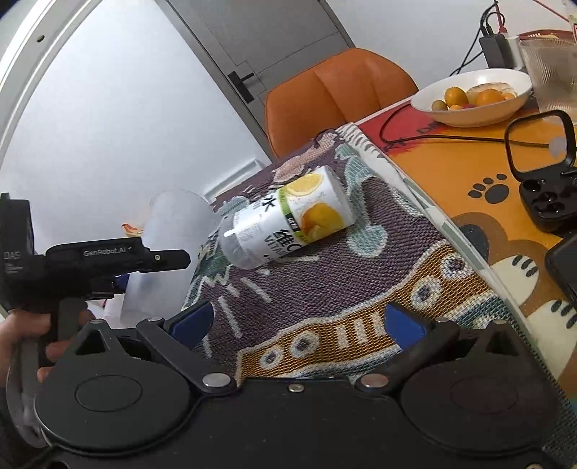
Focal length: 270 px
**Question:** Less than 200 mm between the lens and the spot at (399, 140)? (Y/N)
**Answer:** N

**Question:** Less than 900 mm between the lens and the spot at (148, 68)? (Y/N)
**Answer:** N

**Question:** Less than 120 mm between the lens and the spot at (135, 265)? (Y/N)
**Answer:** N

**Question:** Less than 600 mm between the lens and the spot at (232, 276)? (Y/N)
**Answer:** Y

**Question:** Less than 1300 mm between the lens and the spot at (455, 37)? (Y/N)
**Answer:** Y

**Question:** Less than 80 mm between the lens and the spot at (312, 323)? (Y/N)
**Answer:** N

